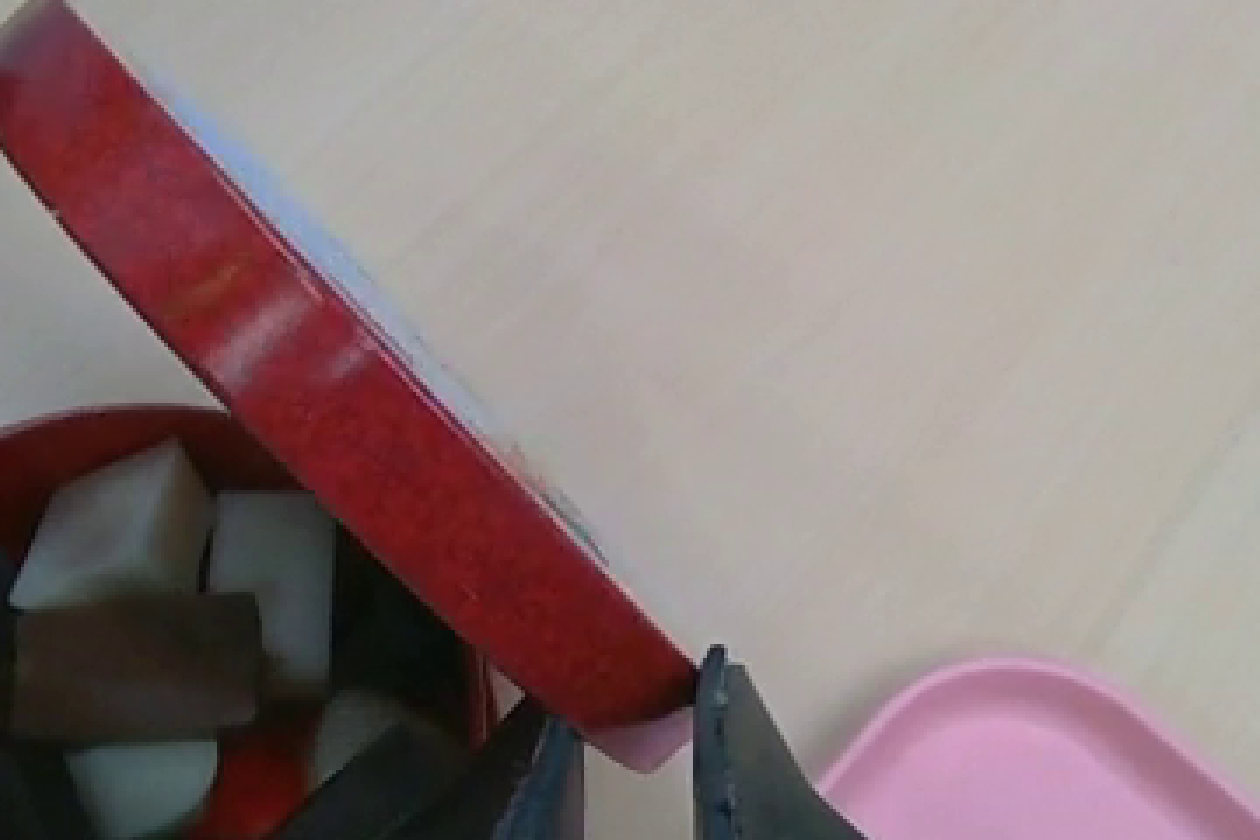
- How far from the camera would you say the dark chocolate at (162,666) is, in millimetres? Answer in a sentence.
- Seen from the camera, the dark chocolate at (162,666) lies at a depth of 207 millimetres.
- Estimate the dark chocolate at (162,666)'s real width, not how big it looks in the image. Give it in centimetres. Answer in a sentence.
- The dark chocolate at (162,666) measures 2 centimetres across.
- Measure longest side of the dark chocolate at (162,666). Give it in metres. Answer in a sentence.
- The estimated length of the dark chocolate at (162,666) is 0.03 metres.
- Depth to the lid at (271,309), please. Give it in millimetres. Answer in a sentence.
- In camera coordinates, the lid at (271,309) has a depth of 98 millimetres.
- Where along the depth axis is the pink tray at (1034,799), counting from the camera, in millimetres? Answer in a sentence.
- Looking through the camera, the pink tray at (1034,799) is about 246 millimetres away.
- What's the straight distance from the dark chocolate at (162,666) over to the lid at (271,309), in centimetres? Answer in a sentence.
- The estimated distance from the lid at (271,309) to the dark chocolate at (162,666) is 12 centimetres.
